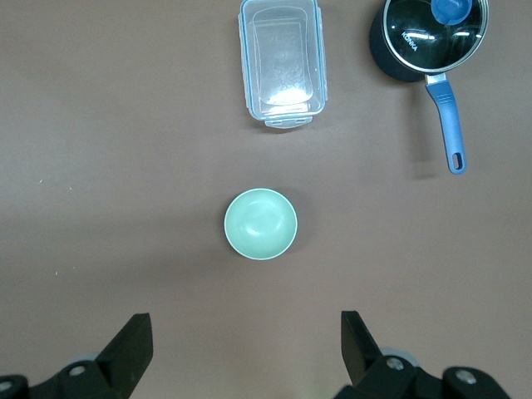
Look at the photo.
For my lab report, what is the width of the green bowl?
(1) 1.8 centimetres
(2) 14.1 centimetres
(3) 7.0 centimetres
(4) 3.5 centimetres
2
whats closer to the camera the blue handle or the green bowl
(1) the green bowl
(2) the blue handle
2
